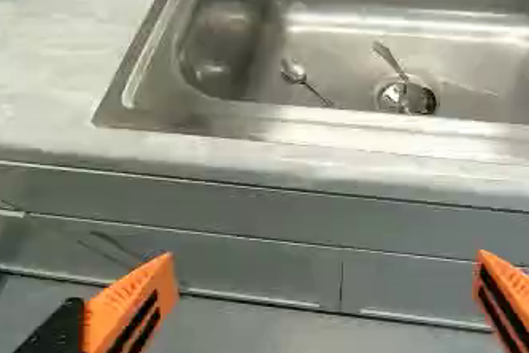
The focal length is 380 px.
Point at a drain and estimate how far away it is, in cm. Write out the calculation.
Pixel: (407, 97)
Edges: (377, 93), (435, 97)
Apparent span = √((435 − 377)² + (97 − 93)²) = 58 px
Real span ≈ 9.6 cm
Depth = focal length × real span ÷ apparent span = 380 × 9.6 ÷ 58 = 62.9 cm
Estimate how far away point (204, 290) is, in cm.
99.8
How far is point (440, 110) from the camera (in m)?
0.62
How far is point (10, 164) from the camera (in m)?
0.37
